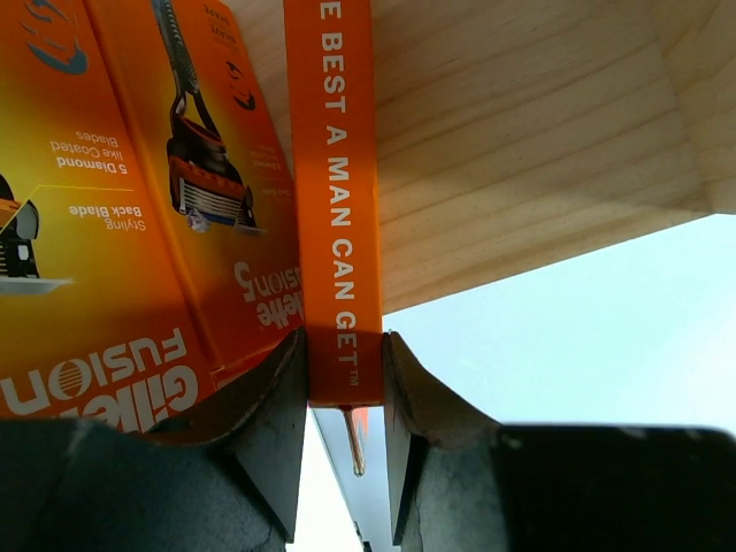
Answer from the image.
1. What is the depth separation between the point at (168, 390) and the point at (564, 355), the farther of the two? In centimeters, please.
40.5 cm
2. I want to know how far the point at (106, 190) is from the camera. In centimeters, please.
13.5 cm
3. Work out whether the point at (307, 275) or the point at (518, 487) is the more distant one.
The point at (307, 275)
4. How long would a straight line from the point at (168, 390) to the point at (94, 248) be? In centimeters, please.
4.6 cm
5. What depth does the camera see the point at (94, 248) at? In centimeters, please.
12.6 cm
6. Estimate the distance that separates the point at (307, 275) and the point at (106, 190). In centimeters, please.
6.7 cm
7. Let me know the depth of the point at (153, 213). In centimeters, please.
15.0 cm
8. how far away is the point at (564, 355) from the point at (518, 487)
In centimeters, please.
56.4 cm
